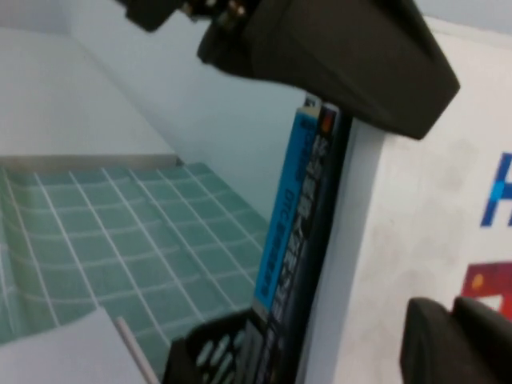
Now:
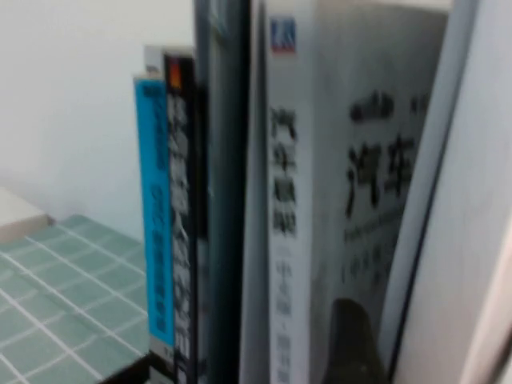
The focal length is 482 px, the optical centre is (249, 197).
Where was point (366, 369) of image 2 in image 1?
on the gripper
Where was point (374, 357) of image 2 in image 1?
on the gripper
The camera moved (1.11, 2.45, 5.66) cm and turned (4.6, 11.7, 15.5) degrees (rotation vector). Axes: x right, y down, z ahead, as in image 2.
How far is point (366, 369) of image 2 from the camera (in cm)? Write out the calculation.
Match in image 1: it moves with the camera, so can't triangulate
Depth ~ 8.1 cm
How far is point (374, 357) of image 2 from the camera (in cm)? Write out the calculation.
Match in image 1: it moves with the camera, so can't triangulate
Depth ~ 8.6 cm
